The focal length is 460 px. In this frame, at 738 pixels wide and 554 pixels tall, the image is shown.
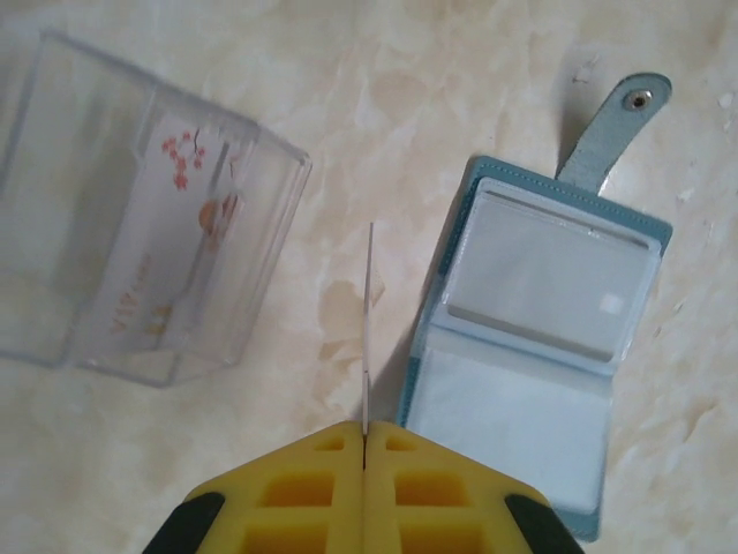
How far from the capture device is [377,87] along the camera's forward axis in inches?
7.98

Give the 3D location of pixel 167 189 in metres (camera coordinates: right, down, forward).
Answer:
(-0.068, -0.032, 0.159)

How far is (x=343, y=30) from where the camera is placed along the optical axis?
19.8 cm

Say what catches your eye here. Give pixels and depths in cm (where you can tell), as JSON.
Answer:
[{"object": "thin white credit card", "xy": [366, 336], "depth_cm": 21.7}, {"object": "clear plastic box", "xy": [69, 231]}, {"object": "card holder", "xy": [536, 369], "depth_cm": 21.0}, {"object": "blossom-printed card", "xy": [173, 254], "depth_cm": 17.5}]

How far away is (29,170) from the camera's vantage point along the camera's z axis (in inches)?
7.71

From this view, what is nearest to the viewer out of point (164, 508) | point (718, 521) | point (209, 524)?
point (209, 524)

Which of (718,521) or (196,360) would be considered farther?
(718,521)

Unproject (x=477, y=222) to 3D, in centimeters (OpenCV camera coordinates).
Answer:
(5.3, -2.6, 20.5)

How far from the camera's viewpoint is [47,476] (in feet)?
0.701

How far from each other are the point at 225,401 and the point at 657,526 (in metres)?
0.240

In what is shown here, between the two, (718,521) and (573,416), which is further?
(718,521)

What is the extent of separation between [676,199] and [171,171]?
9.06 inches

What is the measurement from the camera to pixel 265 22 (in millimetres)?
196

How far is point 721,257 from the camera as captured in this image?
22.6 cm

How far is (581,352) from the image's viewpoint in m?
0.215

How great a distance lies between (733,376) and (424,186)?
0.631 ft

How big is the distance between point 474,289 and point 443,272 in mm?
16

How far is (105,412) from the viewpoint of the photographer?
0.695 ft
